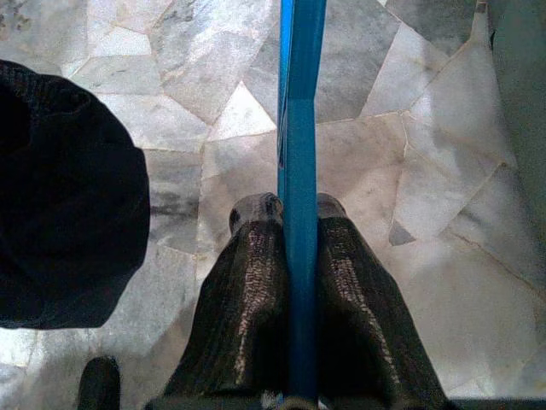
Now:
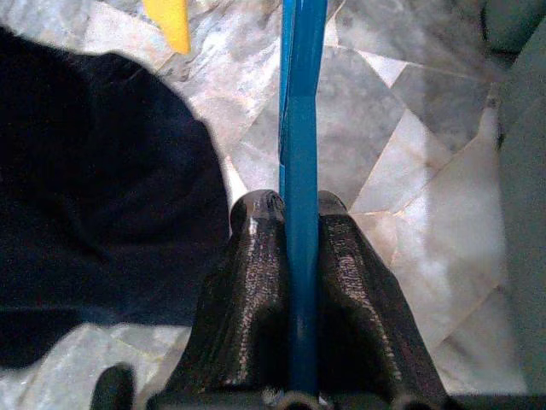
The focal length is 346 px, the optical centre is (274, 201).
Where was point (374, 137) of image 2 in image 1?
[374, 50]
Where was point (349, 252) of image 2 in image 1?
on the gripper
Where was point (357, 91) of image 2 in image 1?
[353, 12]
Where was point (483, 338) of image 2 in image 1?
[494, 208]
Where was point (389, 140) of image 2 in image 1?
[388, 51]
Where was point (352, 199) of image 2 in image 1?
[361, 105]
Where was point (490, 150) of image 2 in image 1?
[484, 50]
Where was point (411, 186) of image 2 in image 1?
[414, 88]
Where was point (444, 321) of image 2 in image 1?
[458, 197]
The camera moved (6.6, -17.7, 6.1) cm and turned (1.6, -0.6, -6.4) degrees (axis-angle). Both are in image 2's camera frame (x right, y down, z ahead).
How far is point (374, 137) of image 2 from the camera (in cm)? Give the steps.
Match in image 1: (374, 50)
Lens distortion: small
With the camera's turn undone = (374, 50) rotated by (-1.6, 0.6, 6.4) degrees = (392, 73)
Disparity in y = 73 - 137 = -64 px
Pixels from centre = 73 - 201 = -128 px
Depth = (focal length · move down - pixels from centre · move ahead) / disparity = (346 · (-17.7) - (-128) · 6.1) / (-64) = (-6124.2 - (-780.8)) / (-64) = -5343.4 / (-64) = 83.5 cm
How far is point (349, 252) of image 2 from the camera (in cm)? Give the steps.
Match in image 1: it moves with the camera, so can't triangulate
Depth ≈ 6.5 cm
